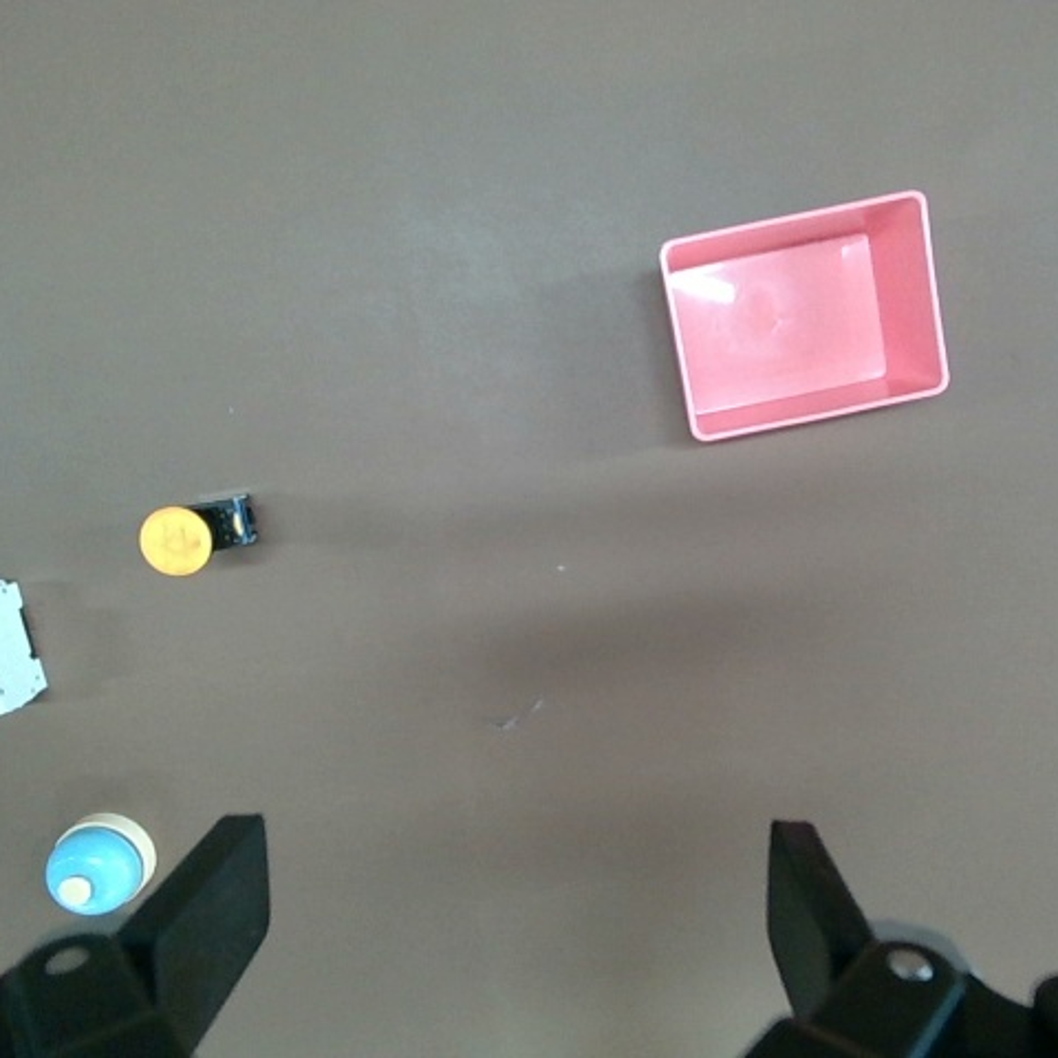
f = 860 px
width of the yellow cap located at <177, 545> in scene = 4 centimetres.
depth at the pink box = 53 centimetres.
